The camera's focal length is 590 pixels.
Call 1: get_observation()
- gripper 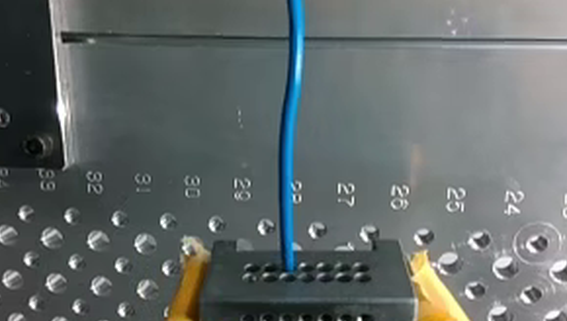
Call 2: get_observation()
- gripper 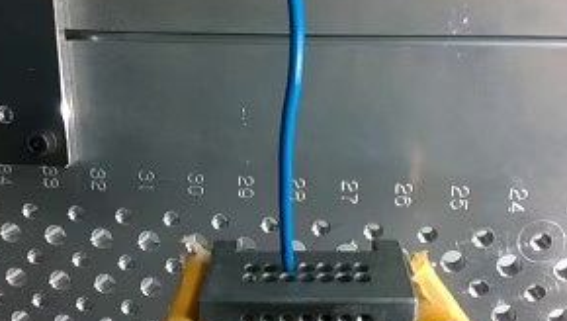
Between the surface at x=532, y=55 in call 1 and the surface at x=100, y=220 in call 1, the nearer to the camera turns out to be the surface at x=532, y=55 in call 1.
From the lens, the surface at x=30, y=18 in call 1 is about 22.2 cm away.
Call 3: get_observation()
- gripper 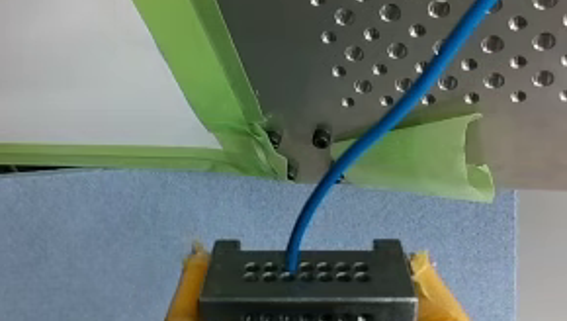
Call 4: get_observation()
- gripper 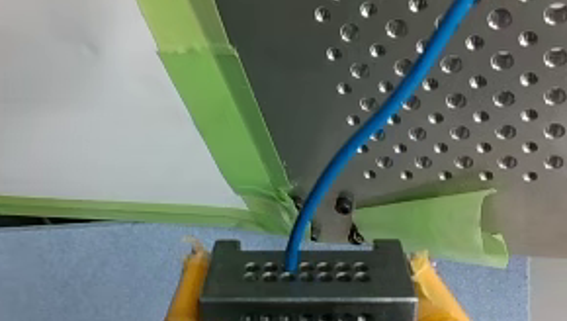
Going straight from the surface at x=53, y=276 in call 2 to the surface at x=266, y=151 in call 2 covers 10.8 cm.
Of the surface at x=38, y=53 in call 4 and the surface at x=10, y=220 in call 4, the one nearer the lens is the surface at x=38, y=53 in call 4.
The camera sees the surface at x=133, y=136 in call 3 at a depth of 39.2 cm.
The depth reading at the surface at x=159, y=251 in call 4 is 46.9 cm.
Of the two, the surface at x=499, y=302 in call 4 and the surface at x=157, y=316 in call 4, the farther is the surface at x=157, y=316 in call 4.
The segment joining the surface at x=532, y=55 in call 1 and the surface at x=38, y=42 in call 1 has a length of 17.6 cm.
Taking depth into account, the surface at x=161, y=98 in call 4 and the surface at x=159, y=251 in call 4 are 17.7 cm apart.
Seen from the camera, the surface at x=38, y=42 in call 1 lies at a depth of 22.4 cm.
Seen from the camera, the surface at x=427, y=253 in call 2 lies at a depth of 22.0 cm.
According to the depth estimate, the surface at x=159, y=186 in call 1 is 23.2 cm from the camera.
